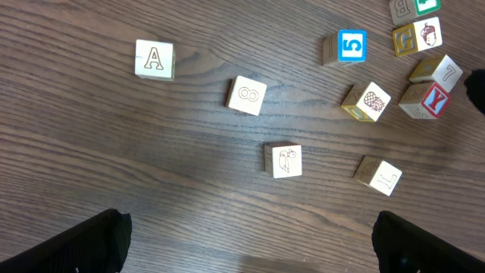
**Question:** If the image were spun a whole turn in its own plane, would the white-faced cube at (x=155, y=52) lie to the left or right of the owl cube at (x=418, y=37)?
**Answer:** left

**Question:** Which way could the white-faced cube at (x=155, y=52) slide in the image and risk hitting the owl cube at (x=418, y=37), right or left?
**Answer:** right

